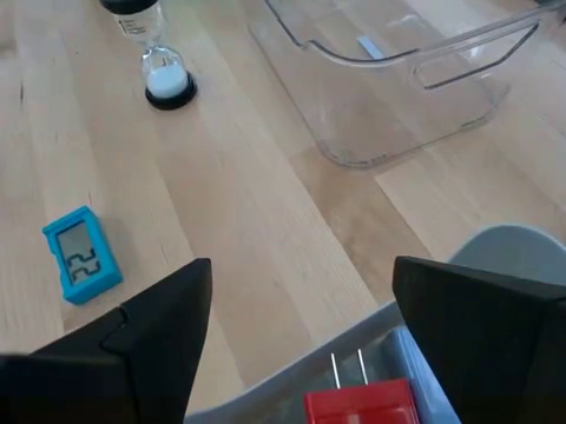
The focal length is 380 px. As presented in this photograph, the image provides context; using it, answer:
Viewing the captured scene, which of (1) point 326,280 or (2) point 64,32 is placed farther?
(2) point 64,32

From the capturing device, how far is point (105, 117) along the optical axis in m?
0.339

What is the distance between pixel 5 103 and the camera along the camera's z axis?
360mm

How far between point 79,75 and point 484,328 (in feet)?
1.355

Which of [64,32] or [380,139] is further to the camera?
[64,32]

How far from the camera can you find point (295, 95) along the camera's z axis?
33.2 centimetres

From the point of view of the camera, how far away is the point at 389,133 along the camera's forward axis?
0.303 m

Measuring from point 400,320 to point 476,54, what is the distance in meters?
0.152

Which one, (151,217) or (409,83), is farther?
(151,217)

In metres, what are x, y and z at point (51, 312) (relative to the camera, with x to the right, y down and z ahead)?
(-0.155, 0.067, 0.252)

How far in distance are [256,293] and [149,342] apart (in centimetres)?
18.6

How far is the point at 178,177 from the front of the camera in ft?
0.981

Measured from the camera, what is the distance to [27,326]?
0.815ft

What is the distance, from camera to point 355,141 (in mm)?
302

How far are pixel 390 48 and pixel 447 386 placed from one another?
0.333m

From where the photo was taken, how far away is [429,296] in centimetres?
8.9

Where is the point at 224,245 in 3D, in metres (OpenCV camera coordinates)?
(-0.041, 0.023, 0.267)
